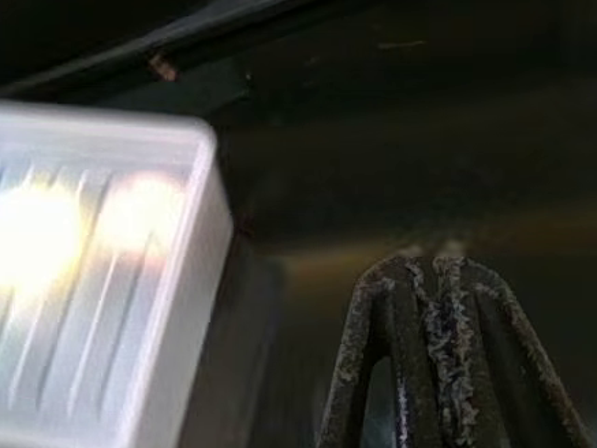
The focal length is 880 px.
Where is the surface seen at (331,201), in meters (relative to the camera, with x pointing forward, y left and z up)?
(0.558, -0.021, 0.013)

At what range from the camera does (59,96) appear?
0.63m

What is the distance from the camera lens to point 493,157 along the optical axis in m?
0.55

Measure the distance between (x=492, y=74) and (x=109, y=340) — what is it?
0.29 m

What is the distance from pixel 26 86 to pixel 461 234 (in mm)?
316

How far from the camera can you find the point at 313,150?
57.7 cm

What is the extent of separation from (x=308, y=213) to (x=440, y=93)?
0.386ft

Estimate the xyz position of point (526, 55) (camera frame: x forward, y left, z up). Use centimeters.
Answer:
(57.8, -14.8, 10.8)

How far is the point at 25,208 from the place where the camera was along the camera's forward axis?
0.51 m

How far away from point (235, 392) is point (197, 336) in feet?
0.13

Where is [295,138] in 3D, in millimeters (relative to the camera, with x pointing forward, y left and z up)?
(583, 1, 54)

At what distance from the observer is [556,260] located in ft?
1.68

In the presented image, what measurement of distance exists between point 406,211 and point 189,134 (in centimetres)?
14.1

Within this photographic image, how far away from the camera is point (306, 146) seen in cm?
57.9

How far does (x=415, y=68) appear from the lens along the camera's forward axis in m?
0.59

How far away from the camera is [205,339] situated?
529 millimetres

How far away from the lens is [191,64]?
0.63 meters

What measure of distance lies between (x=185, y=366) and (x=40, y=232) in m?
0.11
